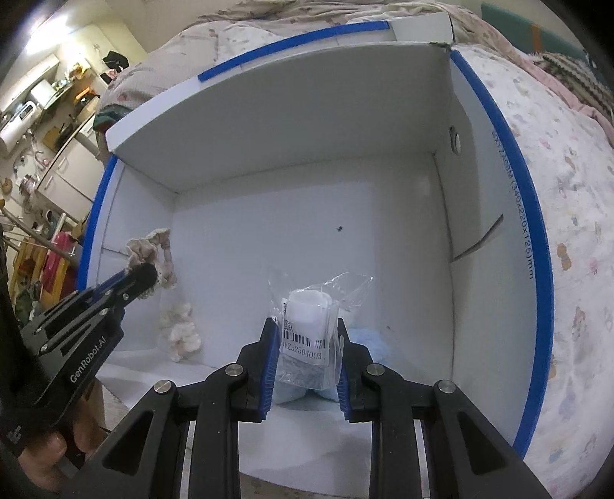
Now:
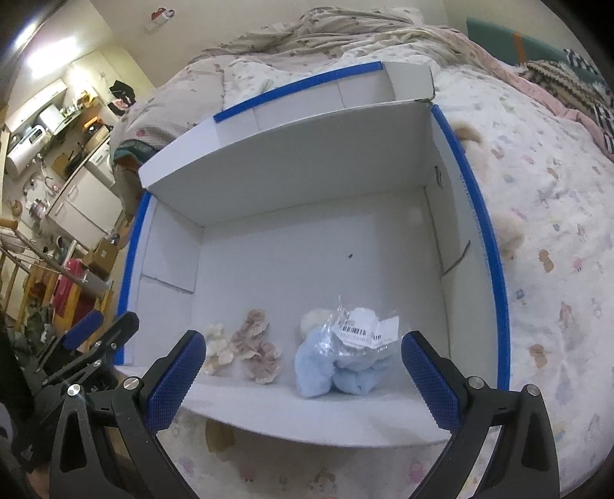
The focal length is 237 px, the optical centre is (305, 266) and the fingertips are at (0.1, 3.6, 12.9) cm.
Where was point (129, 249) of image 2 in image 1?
[91, 220]
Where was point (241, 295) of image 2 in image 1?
[214, 270]
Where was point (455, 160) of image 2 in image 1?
[485, 112]
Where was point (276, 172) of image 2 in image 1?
[254, 125]
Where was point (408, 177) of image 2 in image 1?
[416, 139]
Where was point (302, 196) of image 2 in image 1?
[288, 156]
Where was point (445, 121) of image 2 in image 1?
[470, 68]
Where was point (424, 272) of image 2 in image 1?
[431, 254]
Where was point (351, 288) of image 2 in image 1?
[340, 267]
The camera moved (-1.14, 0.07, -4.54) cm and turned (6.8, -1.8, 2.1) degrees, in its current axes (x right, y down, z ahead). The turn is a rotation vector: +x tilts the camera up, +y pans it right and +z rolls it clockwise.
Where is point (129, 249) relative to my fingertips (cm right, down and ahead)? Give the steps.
Same point in image 1: (91, 220)
Lens distortion: too large to triangulate
Estimated depth ≈ 22.1 cm
Right of the camera ≈ -20.6 cm
Down from the camera ≈ -2.0 cm
Offset = (right, down, depth) − fingertips = (-20.6, -2.0, 22.1) − (0.1, 3.6, 12.9) = (-20.7, -5.6, 9.2) cm
Between the fingers? no
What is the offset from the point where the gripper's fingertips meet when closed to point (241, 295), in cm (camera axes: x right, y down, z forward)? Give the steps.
Same point in image 1: (214, 270)
Lens distortion: too large to triangulate
Estimated depth ≈ 28.4 cm
Right of the camera ≈ -7.8 cm
Down from the camera ≈ 3.6 cm
Offset = (right, down, depth) − fingertips = (-7.8, 3.6, 28.4) − (0.1, 3.6, 12.9) = (-7.9, 0.0, 15.5) cm
Between the fingers? no
